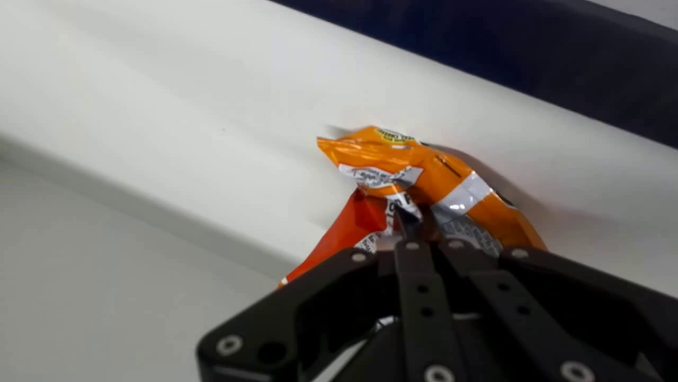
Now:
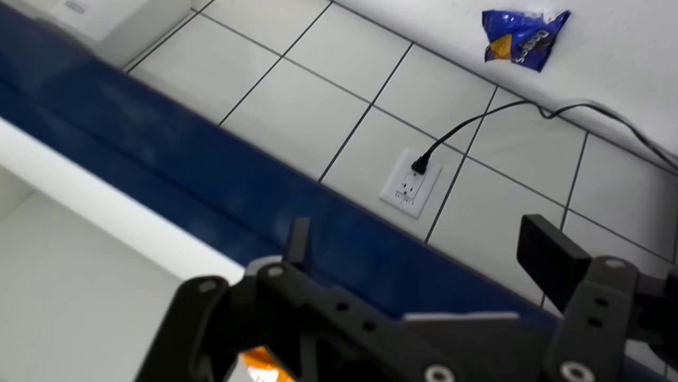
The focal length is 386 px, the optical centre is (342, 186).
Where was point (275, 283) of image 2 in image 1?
on the gripper
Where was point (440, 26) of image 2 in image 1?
out of view
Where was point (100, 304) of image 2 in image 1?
[102, 279]
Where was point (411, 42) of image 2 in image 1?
out of view
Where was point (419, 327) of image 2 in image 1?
on the gripper
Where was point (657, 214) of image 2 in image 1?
out of view
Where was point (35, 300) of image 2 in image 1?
[14, 282]
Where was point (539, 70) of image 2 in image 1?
out of view
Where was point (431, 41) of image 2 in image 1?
out of view
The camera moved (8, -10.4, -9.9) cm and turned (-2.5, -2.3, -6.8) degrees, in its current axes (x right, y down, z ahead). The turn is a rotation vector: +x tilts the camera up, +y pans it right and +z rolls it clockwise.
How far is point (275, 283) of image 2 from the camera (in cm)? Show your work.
Same point in image 1: it moves with the camera, so can't triangulate
Depth by eye ≈ 10.6 cm
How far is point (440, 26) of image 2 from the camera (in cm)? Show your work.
Same point in image 1: out of view, so can't triangulate
Depth by eye ≈ 77.4 cm
